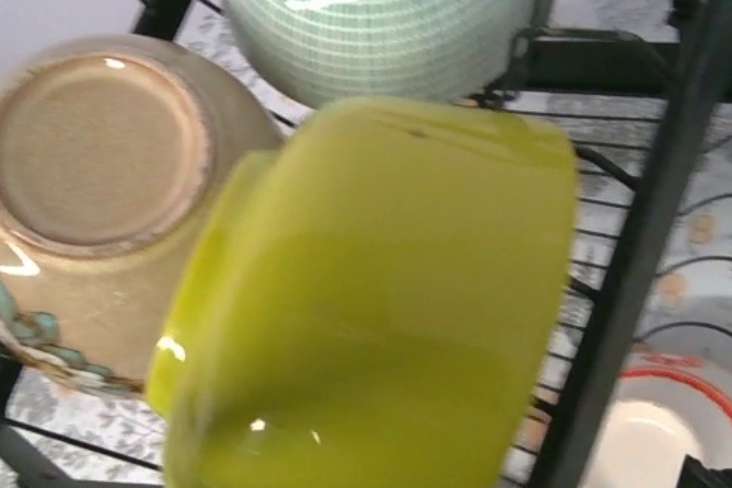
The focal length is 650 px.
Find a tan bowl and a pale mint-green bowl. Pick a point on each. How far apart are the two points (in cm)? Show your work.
Tan bowl: pixel (98, 143), depth: about 16.6 cm
Pale mint-green bowl: pixel (374, 14), depth: about 17.2 cm
Offset across the image: about 8.0 cm
Depth offset = 17.2 - 16.6 = 0.6 cm
Straight-line distance = sqrt(offset across the image^2 + depth offset^2) = sqrt(8.0^2 + 0.6^2) = 8.0 cm
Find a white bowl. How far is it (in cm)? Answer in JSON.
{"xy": [689, 410], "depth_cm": 25.4}
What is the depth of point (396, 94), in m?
0.19
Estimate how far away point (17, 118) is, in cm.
16.6
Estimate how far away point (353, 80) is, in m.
0.19
